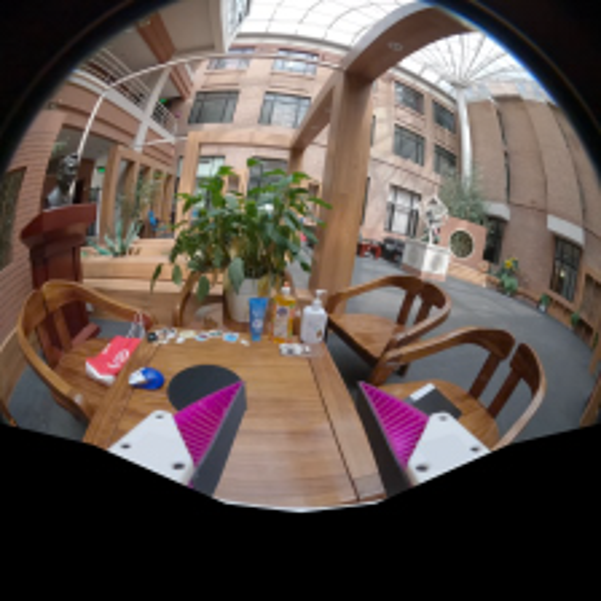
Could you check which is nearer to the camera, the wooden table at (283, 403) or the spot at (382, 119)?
The wooden table at (283, 403).
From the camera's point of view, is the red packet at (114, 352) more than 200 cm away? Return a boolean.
False
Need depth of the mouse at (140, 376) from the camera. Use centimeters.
Roughly 49 cm.
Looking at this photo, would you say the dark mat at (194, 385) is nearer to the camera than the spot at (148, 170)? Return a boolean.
True
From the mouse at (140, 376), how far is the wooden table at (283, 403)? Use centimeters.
Roughly 39 cm.
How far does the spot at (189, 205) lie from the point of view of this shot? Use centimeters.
Roughly 107 cm.
